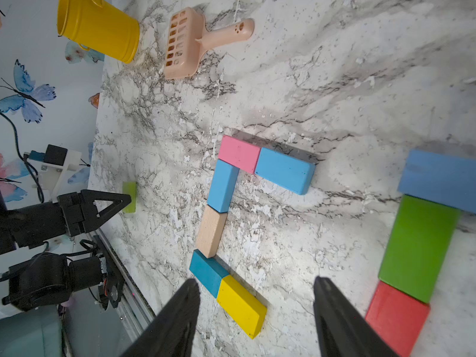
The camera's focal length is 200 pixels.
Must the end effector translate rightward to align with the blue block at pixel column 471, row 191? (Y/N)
Y
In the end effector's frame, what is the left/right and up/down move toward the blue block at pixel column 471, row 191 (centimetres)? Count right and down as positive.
13.0, -2.8
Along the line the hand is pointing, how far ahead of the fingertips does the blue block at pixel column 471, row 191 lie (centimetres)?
4.2
